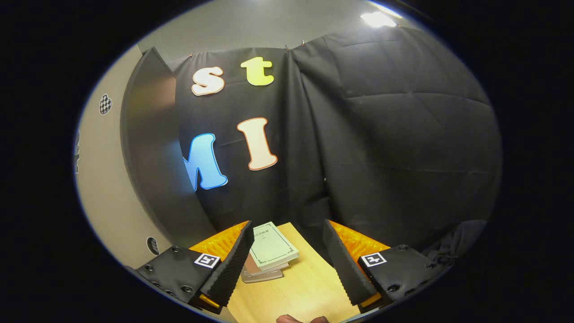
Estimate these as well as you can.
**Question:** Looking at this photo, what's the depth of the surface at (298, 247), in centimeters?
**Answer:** About 58.5 centimeters from the camera.

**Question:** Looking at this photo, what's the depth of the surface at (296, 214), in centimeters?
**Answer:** About 87.9 centimeters from the camera.

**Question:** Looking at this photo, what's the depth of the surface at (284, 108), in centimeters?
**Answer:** About 77.7 centimeters from the camera.

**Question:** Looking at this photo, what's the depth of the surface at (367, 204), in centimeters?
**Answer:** About 67.9 centimeters from the camera.

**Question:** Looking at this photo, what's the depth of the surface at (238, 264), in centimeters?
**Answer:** About 8.2 centimeters from the camera.

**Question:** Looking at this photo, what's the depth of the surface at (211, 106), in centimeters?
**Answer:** About 61.3 centimeters from the camera.

